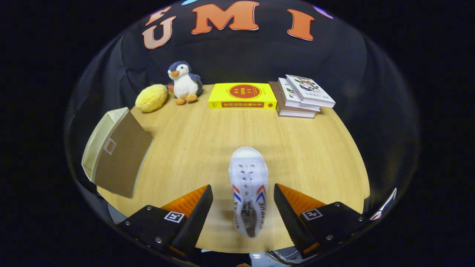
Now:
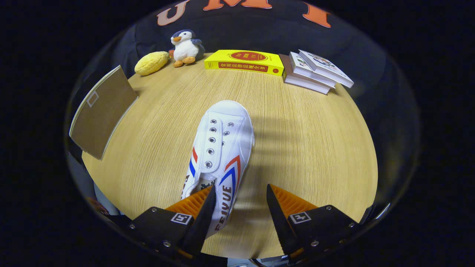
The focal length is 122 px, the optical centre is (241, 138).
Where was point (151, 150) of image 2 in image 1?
[191, 189]
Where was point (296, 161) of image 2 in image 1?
[297, 180]
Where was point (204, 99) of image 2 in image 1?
[221, 142]
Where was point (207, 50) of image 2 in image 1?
[204, 83]
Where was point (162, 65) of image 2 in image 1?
[163, 101]
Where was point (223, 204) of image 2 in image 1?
[263, 215]
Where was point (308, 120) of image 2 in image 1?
[302, 147]
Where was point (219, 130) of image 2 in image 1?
[246, 171]
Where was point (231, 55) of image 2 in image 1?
[229, 91]
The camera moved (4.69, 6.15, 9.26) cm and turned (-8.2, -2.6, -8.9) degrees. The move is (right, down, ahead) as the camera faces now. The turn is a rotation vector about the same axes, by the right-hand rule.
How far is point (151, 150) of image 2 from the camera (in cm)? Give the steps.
Same point in image 1: (191, 189)
Lens distortion: too large to triangulate
Depth ≈ 19.6 cm
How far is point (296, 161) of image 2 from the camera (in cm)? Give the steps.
Same point in image 1: (297, 180)
Lens distortion: too large to triangulate
Depth ≈ 19.7 cm
